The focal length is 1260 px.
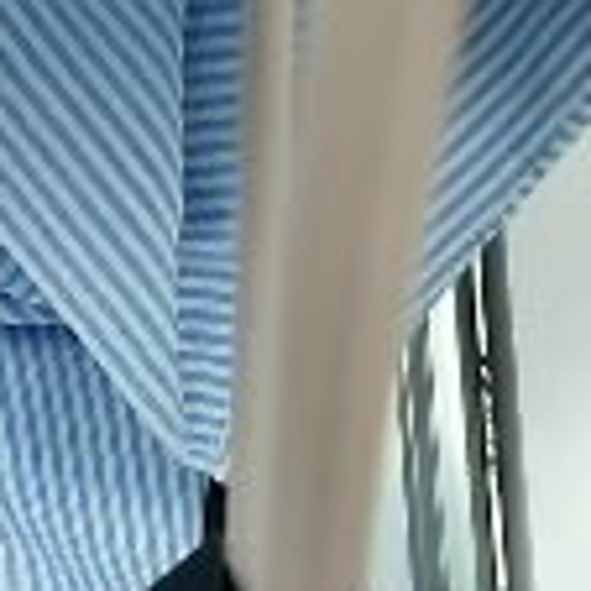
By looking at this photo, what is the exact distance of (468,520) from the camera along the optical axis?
0.999 feet

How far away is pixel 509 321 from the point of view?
0.316 m

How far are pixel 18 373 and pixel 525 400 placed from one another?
130mm

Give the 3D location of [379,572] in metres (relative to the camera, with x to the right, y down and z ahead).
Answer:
(0.020, 0.066, 0.298)

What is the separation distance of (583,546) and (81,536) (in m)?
0.130

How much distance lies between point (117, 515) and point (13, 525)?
2.1 cm

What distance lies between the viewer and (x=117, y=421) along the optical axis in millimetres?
250

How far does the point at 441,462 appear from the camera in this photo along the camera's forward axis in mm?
306

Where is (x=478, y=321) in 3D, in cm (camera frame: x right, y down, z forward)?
(4.5, 0.7, 31.4)

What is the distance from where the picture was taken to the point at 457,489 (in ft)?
1.001

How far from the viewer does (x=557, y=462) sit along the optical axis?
0.312 metres

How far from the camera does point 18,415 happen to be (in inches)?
9.69

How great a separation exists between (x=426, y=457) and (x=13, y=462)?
0.106 metres

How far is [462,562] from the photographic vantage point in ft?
0.992

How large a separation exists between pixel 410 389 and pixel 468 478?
0.026m

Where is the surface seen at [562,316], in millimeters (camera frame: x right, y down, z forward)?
(67, 5, 319)

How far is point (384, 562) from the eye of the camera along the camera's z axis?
0.299 metres

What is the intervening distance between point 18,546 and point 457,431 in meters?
0.116
